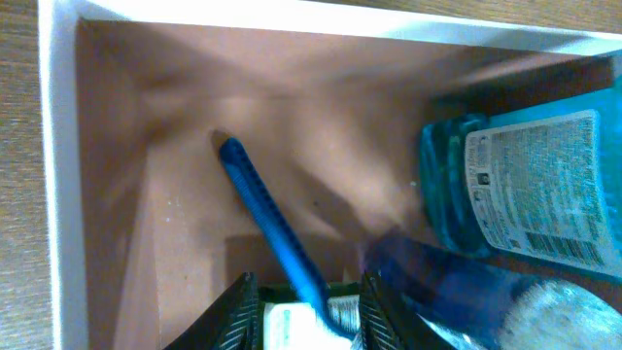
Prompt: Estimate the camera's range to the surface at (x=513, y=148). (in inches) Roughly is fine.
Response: I'd say 5 inches.

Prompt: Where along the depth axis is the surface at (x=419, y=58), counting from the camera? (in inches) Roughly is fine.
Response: 5 inches from the camera.

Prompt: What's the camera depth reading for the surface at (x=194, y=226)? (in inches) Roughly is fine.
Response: Estimated at 6 inches.

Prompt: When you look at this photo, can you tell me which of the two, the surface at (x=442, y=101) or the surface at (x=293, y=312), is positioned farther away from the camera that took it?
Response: It would be the surface at (x=442, y=101).

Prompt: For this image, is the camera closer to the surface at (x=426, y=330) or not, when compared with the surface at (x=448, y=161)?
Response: yes

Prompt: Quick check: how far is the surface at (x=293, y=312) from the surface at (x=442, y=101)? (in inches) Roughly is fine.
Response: Looks like 6 inches.

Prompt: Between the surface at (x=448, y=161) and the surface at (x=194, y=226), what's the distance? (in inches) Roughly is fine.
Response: Looks like 5 inches.

